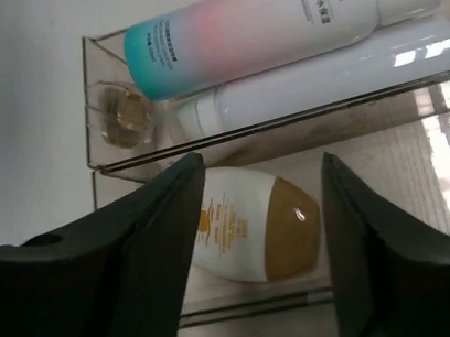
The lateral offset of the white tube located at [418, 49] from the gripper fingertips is 74mm right.
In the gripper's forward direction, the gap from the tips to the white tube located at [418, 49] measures 79mm.
